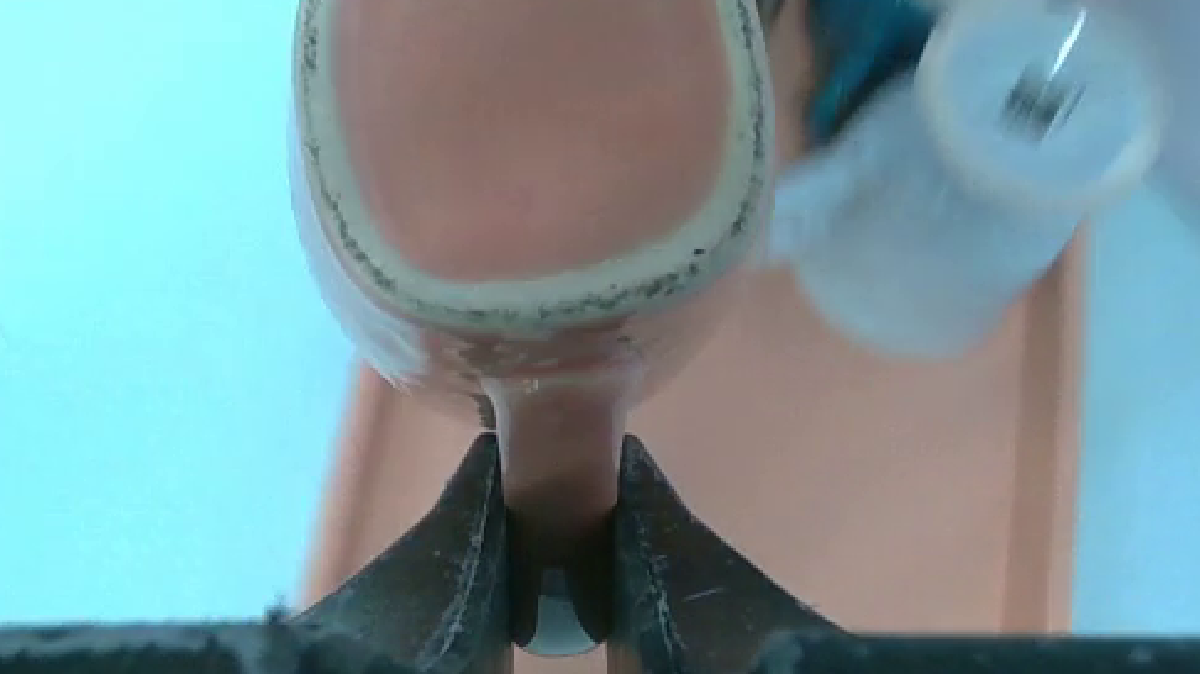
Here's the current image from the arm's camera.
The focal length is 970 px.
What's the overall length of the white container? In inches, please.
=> About 4.8 inches.
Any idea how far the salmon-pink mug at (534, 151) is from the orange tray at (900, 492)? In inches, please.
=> The distance is about 10.0 inches.
